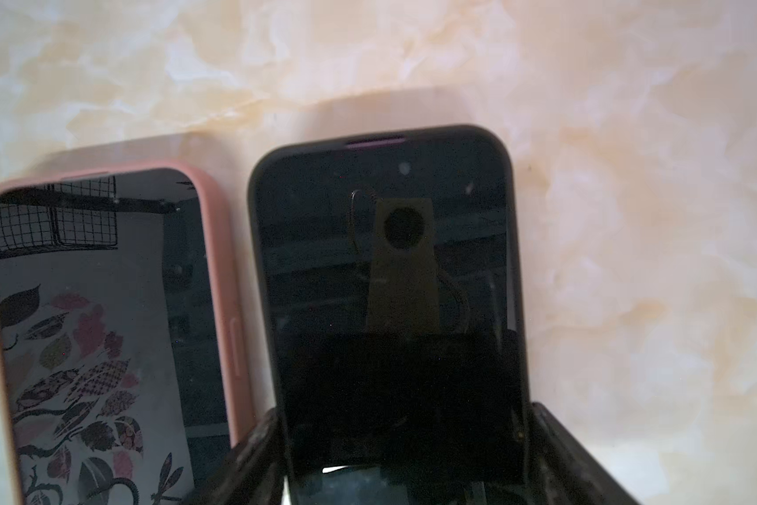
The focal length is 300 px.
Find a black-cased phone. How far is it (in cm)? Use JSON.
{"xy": [390, 228], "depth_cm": 8.8}
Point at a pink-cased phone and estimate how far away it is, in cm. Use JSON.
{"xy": [110, 343], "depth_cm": 9.2}
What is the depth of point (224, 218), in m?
0.097
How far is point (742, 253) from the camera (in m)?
0.100
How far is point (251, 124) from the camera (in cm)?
10.1
